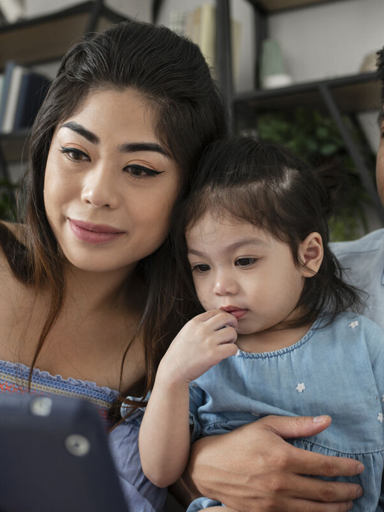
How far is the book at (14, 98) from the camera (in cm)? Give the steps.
Edges: (17, 65), (4, 133)
Actual span ≈ 30.4 cm
Span in the image = √((17 − 4)² + (133 − 65)²) = 69 px
Focal length ≈ 620 px
Distance = focal length × actual span / span in the image = 620 × 30.4 / 69 = 273.2 cm
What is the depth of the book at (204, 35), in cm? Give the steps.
Edges: (210, 3), (210, 67)
Actual span ≈ 25.7 cm
Span in the image = 67 − 3 = 64 px
Distance = focal length × actual span / span in the image = 620 × 25.7 / 64 = 249.0 cm
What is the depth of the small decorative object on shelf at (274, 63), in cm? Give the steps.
Edges: (268, 38), (277, 88)
Actual span ≈ 20.0 cm
Span in the image = √((277 − 268)² + (88 − 38)²) = 51 px
Distance = focal length × actual span / span in the image = 620 × 20.0 / 51 = 243.1 cm
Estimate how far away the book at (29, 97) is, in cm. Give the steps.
Edges: (38, 73), (15, 130)
Actual span ≈ 27.2 cm
Span in the image = √((38 − 15)² + (130 − 73)²) = 61 px
Distance = focal length × actual span / span in the image = 620 × 27.2 / 61 = 276.5 cm
